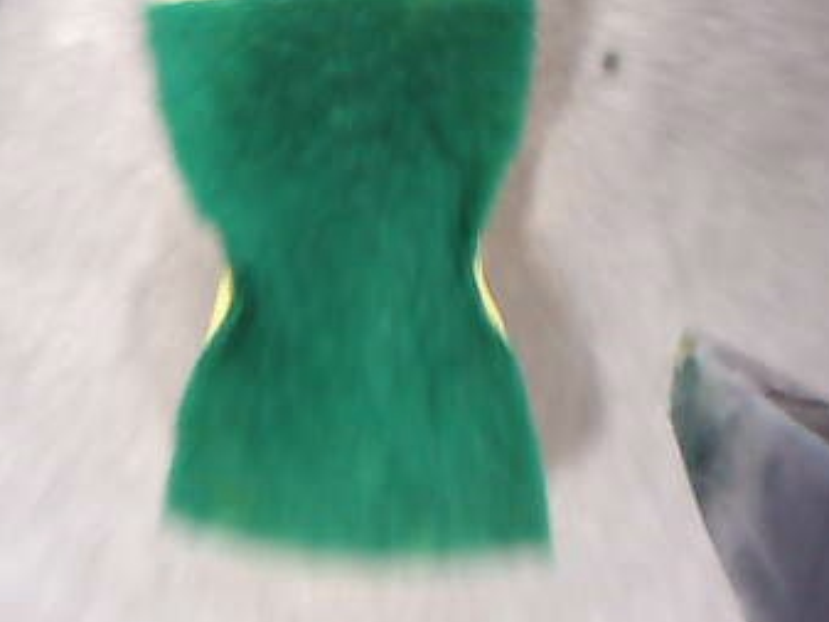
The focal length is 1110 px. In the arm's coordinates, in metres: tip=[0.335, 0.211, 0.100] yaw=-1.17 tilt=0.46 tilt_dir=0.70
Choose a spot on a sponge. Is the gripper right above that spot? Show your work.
Sponge: at (353, 261)
Going straight down, the gripper lands at: (340, 316)
Gap right in the picture: about 0.002 m
Gap up in the picture: about 0.010 m
Picture right, in the arm's axes = (cos(yaw), sin(yaw)) = (cos(-1.17), sin(-1.17)) = (0.390, -0.921)
Picture up, in the arm's axes = (-sin(yaw), cos(yaw)) = (0.921, 0.390)
Move = gap right * picture right + gap up * picture up = 0.002 * (0.390, -0.921) + 0.010 * (0.921, 0.390) = (0.010, 0.002) m
New position = tip + move = (0.335, 0.211) + (0.010, 0.002) = (0.345, 0.213) m
Length of the move = sqrt(0.010^2 + 0.002^2) = 0.010 m
Lined up (within 0.02 m)? 0.010 < 0.02, so yes
